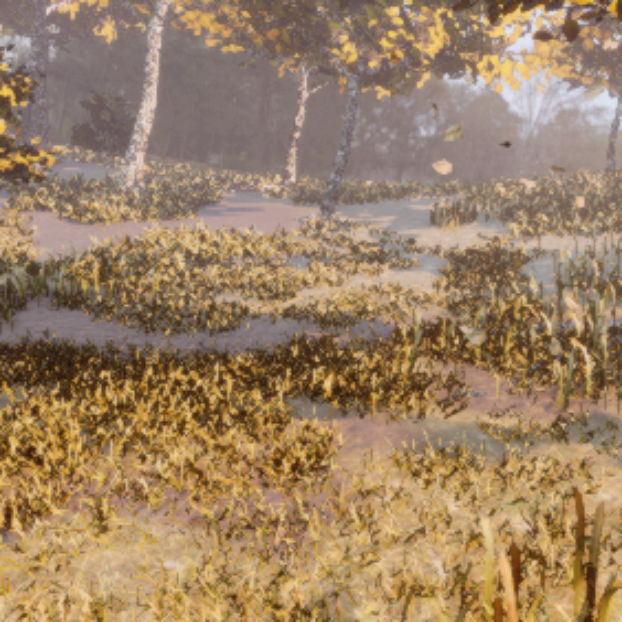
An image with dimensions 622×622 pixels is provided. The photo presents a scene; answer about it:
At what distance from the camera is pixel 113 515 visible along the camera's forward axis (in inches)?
332

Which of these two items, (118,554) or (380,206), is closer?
(118,554)

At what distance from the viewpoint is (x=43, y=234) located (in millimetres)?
32382

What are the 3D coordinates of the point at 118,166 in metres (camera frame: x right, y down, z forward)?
(-16.36, -12.33, 62.67)

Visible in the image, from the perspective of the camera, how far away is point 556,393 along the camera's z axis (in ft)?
38.8

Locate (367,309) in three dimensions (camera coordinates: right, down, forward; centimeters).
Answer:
(145, 0, 1738)

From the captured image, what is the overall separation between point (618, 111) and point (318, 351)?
33830mm

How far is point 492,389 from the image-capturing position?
39.9ft

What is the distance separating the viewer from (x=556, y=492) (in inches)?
331

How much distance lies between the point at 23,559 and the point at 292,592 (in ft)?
10.2

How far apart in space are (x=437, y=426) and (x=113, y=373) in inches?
221

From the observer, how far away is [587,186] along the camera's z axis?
39.1m

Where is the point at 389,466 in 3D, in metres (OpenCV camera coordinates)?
(1.08, 2.11, 9.41)

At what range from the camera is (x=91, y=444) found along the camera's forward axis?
10.2 meters

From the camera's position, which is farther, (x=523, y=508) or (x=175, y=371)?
(x=175, y=371)

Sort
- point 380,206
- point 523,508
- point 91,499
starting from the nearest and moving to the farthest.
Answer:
point 523,508 → point 91,499 → point 380,206

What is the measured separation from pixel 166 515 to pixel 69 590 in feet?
5.50

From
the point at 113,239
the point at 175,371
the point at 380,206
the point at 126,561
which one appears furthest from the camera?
the point at 380,206

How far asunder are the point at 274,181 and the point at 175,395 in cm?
4522

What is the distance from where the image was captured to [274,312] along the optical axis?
59.5 feet

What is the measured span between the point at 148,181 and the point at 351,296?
36636 mm

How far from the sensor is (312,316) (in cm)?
1692

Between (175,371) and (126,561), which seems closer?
(126,561)
